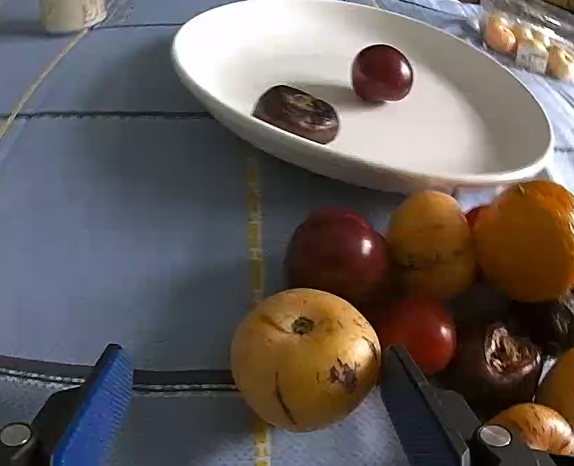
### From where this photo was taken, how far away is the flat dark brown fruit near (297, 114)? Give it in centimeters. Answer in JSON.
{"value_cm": 20.2}

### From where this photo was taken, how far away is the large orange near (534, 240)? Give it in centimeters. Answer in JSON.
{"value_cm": 12.7}

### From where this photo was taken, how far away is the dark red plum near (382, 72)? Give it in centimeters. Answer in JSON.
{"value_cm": 25.8}

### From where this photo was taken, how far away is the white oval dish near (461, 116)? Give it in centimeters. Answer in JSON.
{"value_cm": 28.5}

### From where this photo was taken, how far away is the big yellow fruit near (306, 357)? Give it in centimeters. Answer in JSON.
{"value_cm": 11.1}

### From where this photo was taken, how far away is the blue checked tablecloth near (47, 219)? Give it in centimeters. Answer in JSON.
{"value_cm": 17.6}

